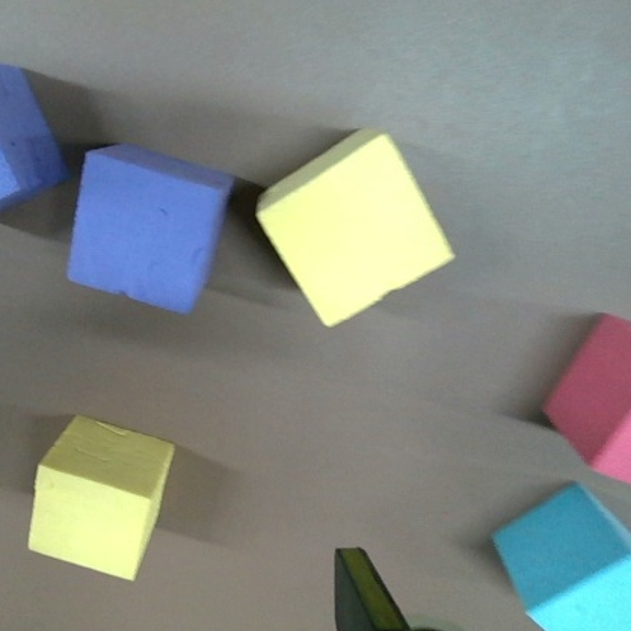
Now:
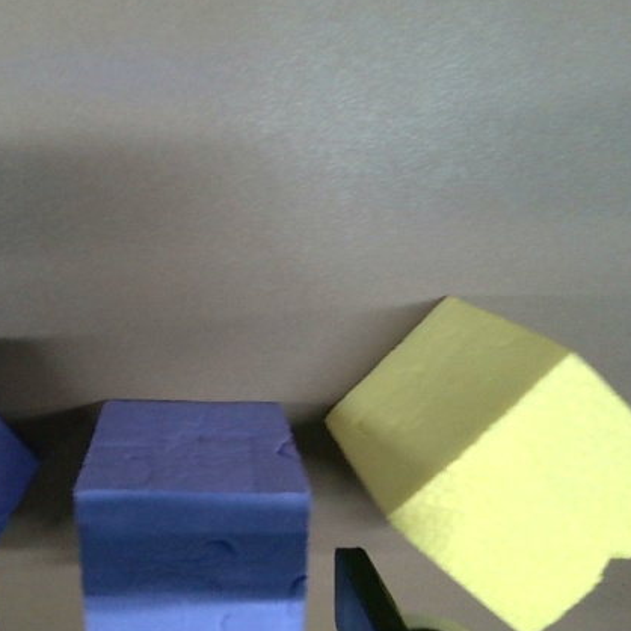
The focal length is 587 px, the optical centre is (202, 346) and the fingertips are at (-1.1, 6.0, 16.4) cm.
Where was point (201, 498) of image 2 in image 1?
[156, 176]
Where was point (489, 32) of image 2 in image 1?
out of view
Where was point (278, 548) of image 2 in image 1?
[193, 224]
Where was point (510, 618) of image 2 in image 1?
[318, 308]
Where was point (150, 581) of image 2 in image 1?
[114, 225]
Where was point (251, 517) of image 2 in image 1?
[183, 197]
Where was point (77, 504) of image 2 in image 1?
[85, 163]
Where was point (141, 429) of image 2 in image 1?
[138, 154]
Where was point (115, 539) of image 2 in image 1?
[101, 190]
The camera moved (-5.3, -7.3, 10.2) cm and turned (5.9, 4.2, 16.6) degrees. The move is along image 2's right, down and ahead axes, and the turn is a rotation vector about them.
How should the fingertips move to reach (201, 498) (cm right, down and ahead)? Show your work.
Same point in image 1: (156, 176)
Lens distortion: small
Without the rotation = (156, 176) rotated by (-5.9, -4.2, -16.6) degrees = (77, 263)
Shift in y = 263 − 498 = -235 px
Pixels from centre = 263 − 346 = -83 px
Depth = (focal length × move down − pixels from centre × move ahead) / shift = (587 × (-7.3) − (-83) × 10.2) / (-235) = (-4285.1 − (-846.6)) / (-235) = -3438.5 / (-235) = 14.6 cm
Right of the camera = (x − centre x) × depth / focal length = (201 − 202) × 14.6 / 587 = 0.0 cm
Down from the camera = (y − centre y) × depth / focal length = (498 − 346) × 14.6 / 587 = 3.8 cm
Offset = (right, down, depth) − fingertips = (0.0, 3.8, 14.6) − (-1.1, 6.0, 16.4) = (1.1, -2.2, -1.8) cm
Between the fingers? no
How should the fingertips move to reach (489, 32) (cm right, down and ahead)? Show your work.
Same point in image 1: out of view, so can't triangulate
Depth ≈ 16.8 cm
Right of the camera = (x − centre x) × depth / focal length = (489 − 202) × 16.8 / 587 = 8.2 cm
Down from the camera = (y − centre y) × depth / focal length = (32 − 346) × 16.8 / 587 = -9.0 cm
Offset = (right, down, depth) − fingertips = (8.2, -9.0, 16.8) − (-1.1, 6.0, 16.4) = (9.3, -15.0, 0.4) cm
Between the fingers? no
